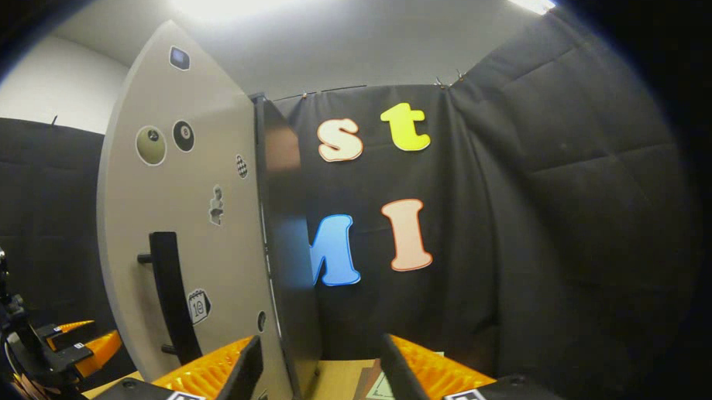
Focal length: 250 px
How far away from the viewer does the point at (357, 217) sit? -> 921 mm.
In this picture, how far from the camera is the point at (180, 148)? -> 230 mm.
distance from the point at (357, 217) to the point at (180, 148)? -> 737 mm.
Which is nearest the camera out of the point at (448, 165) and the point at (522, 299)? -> The point at (522, 299).
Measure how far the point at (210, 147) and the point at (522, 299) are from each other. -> 922 mm.
